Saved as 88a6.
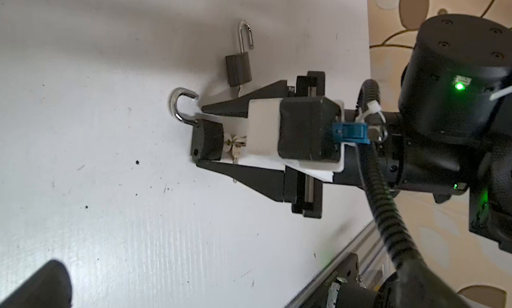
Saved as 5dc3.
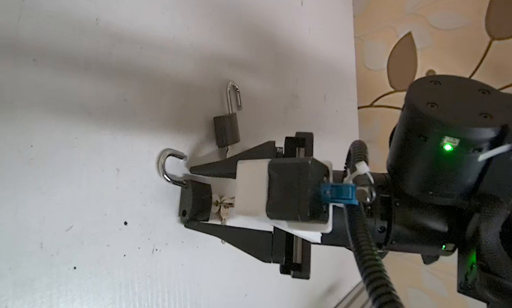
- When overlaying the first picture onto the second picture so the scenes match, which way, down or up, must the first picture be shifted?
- Down
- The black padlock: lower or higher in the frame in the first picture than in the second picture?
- Higher
